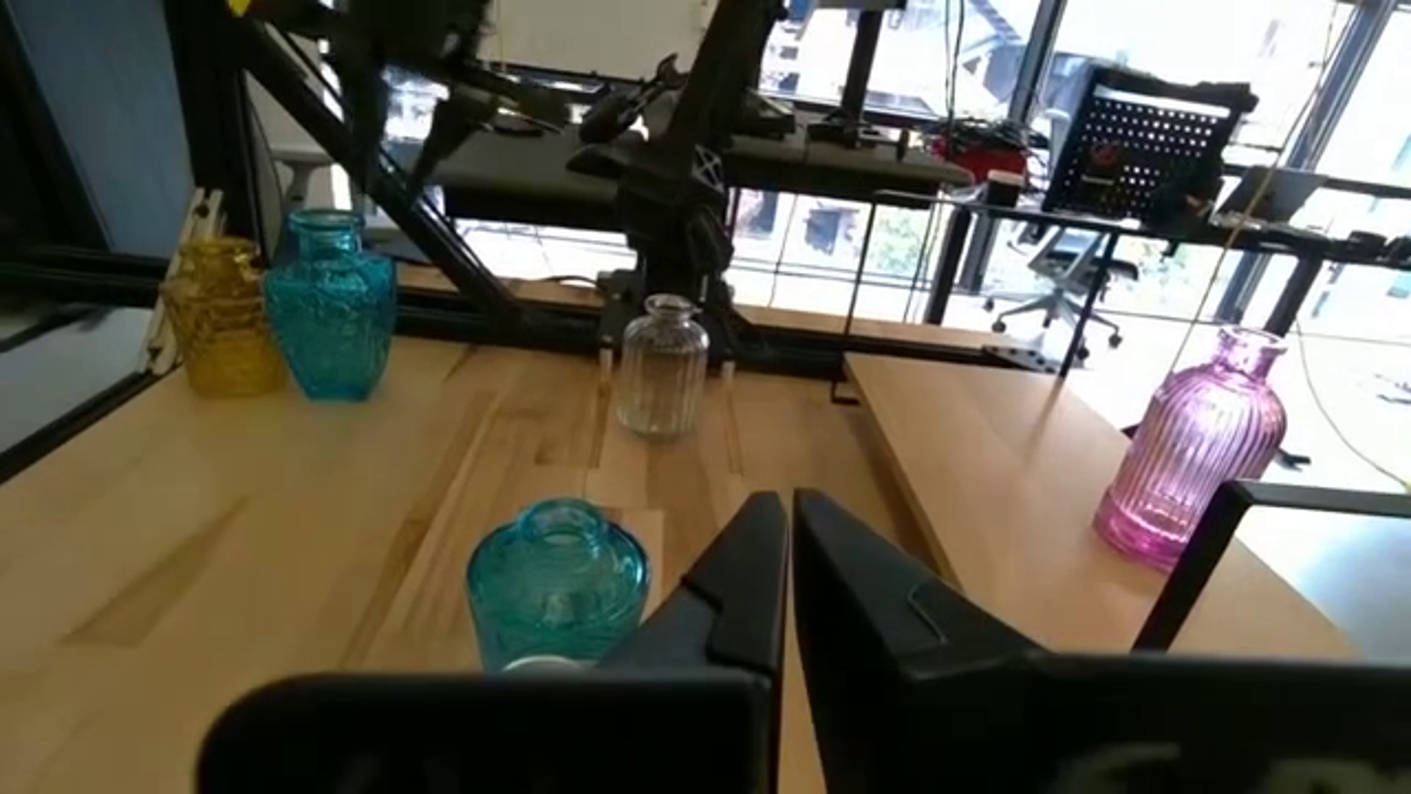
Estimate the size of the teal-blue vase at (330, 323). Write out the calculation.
Real size ≈ 13.1 cm
Edges: (330, 210), (330, 398)
Size in pixels = 398 − 210 = 188 px
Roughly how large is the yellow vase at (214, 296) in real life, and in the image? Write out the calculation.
Real size ≈ 10.7 cm
Edges: (200, 240), (239, 396)
Size in pixels = √((239 − 200)² + (396 − 240)²) = 161 px
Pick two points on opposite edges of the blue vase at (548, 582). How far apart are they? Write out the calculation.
Real size ≈ 6.9 cm
Edges: (467, 588), (650, 575)
Size in pixels = √((650 − 467)² + (588 − 575)²) = 183 px
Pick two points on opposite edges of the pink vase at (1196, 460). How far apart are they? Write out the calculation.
Real size ≈ 13.2 cm
Edges: (1146, 561), (1260, 332)
Size in pixels = √((1260 − 1146)² + (561 − 332)²) = 256 px
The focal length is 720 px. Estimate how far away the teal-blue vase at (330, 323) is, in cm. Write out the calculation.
Depth = focal length × real size / size in pixels = 720 × 13.1 / 188 = 50.2 cm
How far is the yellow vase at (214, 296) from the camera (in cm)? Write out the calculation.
Depth = focal length × real size / size in pixels = 720 × 10.7 / 161 = 47.9 cm
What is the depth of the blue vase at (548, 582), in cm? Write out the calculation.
Depth = focal length × real size / size in pixels = 720 × 6.9 / 183 = 27.1 cm
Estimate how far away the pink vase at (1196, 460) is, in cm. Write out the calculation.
Depth = focal length × real size / size in pixels = 720 × 13.2 / 256 = 37.1 cm
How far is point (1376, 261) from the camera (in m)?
2.455
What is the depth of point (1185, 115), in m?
2.052
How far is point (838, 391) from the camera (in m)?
0.647
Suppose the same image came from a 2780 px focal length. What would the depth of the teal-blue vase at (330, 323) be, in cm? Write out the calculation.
Depth = focal length × real size / size in pixels = 2780 × 13.1 / 188 = 193.7 cm
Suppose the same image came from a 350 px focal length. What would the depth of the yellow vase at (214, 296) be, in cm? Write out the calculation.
Depth = focal length × real size / size in pixels = 350 × 10.7 / 161 = 23.3 cm
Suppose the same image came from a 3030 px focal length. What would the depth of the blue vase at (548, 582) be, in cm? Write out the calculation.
Depth = focal length × real size / size in pixels = 3030 × 6.9 / 183 = 114.2 cm
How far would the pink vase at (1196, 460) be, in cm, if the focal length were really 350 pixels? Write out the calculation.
Depth = focal length × real size / size in pixels = 350 × 13.2 / 256 = 18.0 cm
